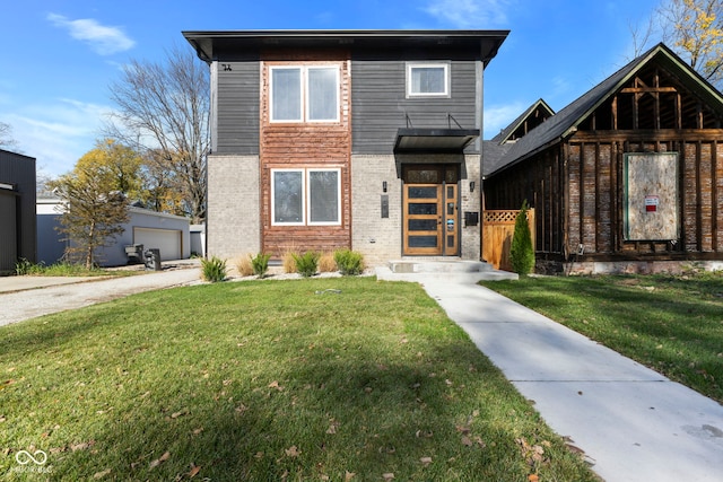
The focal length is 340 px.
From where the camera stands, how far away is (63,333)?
4.07 m

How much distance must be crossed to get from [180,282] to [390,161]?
6824 mm

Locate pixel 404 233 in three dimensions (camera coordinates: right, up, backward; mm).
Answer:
(1331, 242, -10344)

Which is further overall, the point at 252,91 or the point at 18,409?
the point at 252,91

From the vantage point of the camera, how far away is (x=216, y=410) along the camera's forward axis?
2.25 m

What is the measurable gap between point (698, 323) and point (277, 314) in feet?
18.2

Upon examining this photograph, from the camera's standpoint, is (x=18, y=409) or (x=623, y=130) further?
(x=623, y=130)

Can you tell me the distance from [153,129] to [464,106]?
27.6 m

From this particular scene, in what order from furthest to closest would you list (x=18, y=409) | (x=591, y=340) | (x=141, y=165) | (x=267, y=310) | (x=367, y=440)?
(x=141, y=165)
(x=267, y=310)
(x=591, y=340)
(x=18, y=409)
(x=367, y=440)

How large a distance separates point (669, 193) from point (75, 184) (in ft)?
63.6

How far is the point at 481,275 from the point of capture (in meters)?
8.24

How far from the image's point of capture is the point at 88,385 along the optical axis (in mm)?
2650

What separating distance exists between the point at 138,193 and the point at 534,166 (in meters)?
32.9

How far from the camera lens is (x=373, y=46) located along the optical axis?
1019cm

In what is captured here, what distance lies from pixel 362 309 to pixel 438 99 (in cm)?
788

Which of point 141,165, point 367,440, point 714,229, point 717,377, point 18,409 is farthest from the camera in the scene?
point 141,165

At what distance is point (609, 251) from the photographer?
9.37 m

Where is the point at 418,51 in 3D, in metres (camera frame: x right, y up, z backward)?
(1.72, 5.73, -10.20)

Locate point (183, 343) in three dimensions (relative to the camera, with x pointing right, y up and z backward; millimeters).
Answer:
(-1887, -1090, -3584)

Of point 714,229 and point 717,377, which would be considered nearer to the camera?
point 717,377

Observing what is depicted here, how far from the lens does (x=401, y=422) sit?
2.08 meters

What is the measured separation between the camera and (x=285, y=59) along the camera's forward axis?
10266 millimetres

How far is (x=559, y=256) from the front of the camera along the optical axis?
9734mm
